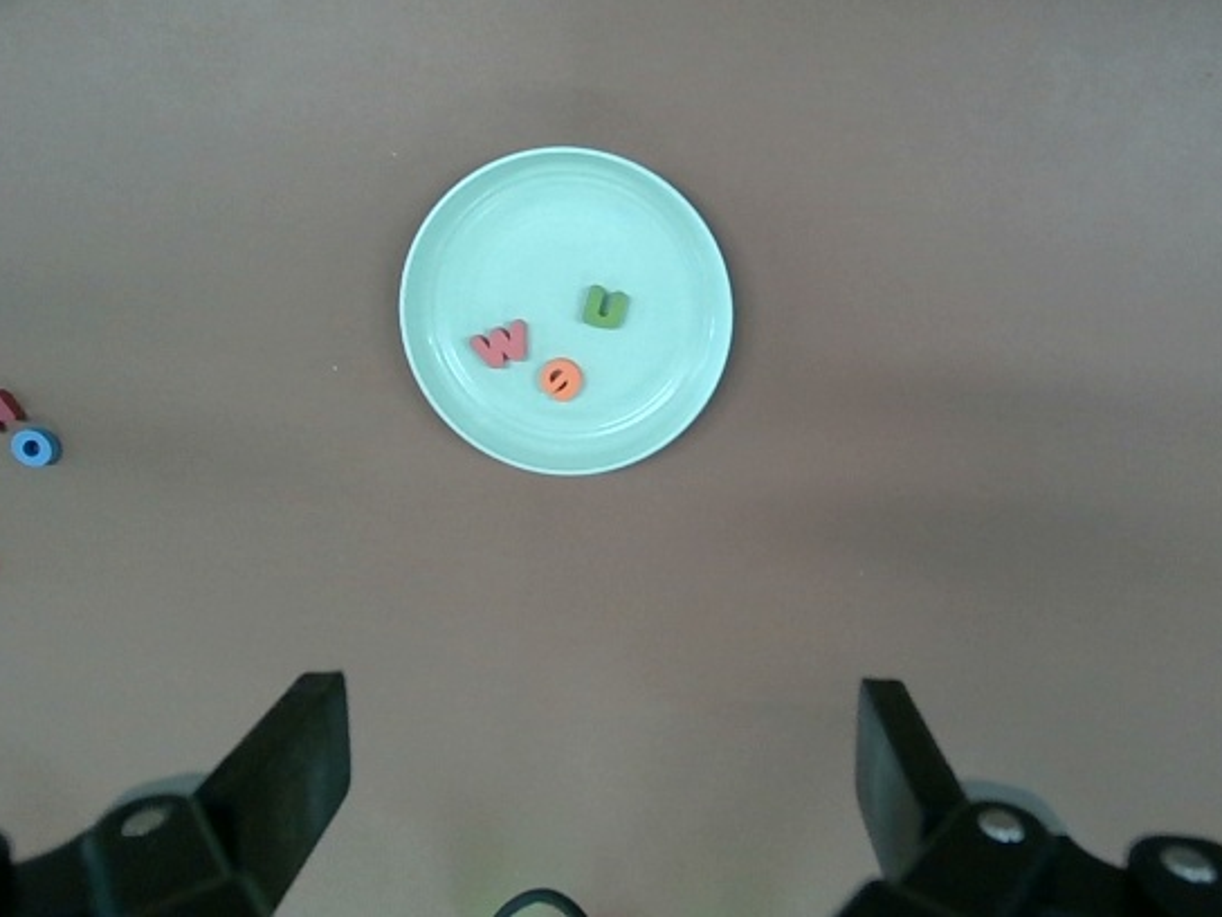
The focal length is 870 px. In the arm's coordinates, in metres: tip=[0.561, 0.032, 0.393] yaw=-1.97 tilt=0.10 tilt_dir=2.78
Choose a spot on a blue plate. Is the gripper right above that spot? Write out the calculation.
Blue plate: pixel (544, 225)
Where the gripper would land: (641, 341)
Offset right in the image ≈ -0.058 m
Offset up in the image ≈ 0.072 m
Image right, in the arm's axes = (cos(yaw), sin(yaw)) = (cos(-1.97), sin(-1.97)) = (-0.389, -0.921)
Image up, in the arm's axes = (-sin(yaw), cos(yaw)) = (0.921, -0.389)
Move = offset right × image right + offset up × image up = -0.058 × (-0.389, -0.921) + 0.072 × (0.921, -0.389) = (0.089, 0.025) m
New position = tip + move = (0.561, 0.032) + (0.089, 0.025) = (0.650, 0.057) m
Distance to move = √(0.089² + 0.025²) = 0.092 m
Lined up (within 0.02 m)? 0.092 ≥ 0.02, so no
